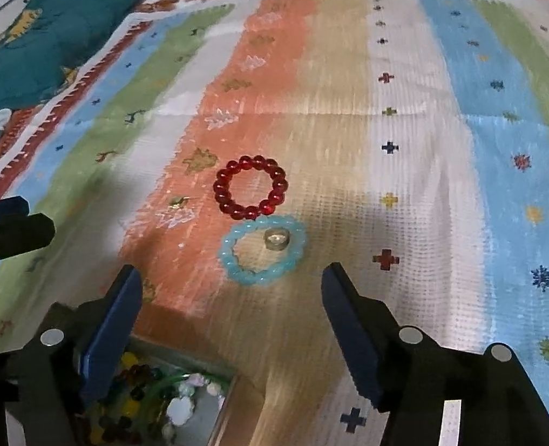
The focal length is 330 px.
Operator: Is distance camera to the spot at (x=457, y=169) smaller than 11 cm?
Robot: Nope.
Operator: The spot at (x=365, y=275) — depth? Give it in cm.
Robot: About 23.1 cm.
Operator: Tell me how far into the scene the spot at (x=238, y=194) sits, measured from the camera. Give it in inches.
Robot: About 11.9 in.
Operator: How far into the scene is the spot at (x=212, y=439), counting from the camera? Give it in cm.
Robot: About 12.7 cm.
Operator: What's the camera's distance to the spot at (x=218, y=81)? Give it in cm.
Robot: About 42.3 cm.
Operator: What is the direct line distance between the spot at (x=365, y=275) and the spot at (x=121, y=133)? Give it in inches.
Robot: About 14.1 in.
